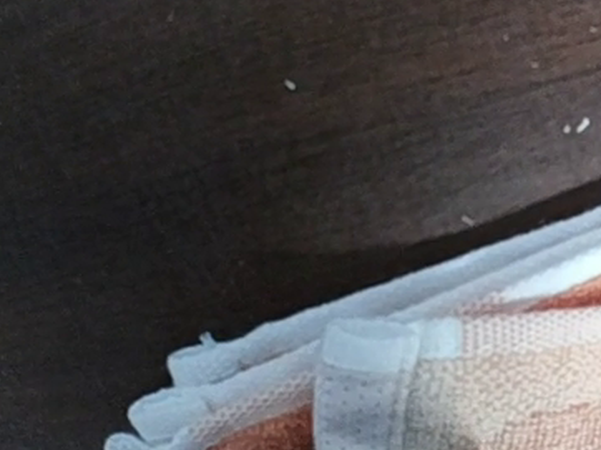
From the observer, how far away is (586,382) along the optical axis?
88 mm

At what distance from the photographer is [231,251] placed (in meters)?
0.100

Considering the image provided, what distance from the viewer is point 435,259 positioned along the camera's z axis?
0.100 meters

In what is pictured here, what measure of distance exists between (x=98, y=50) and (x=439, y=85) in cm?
6.2

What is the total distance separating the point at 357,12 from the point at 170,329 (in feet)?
0.220

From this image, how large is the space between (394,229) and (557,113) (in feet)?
0.123

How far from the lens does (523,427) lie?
0.088 metres

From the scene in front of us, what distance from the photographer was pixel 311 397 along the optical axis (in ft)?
0.290

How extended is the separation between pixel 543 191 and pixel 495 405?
0.040 metres

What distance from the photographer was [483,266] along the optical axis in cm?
9.3

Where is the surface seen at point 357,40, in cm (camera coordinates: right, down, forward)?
(0.9, -3.2, 9.3)

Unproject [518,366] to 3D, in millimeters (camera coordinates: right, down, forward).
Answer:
(36, 24, 87)

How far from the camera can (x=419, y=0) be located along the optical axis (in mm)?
91

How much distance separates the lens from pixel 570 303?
3.48 inches

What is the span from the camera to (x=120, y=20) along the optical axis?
0.092 meters

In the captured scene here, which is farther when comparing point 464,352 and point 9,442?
point 9,442

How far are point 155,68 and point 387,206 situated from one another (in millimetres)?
48

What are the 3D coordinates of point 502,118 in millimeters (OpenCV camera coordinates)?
(36, -19, 95)

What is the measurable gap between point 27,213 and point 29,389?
38 millimetres

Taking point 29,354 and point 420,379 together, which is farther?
point 29,354
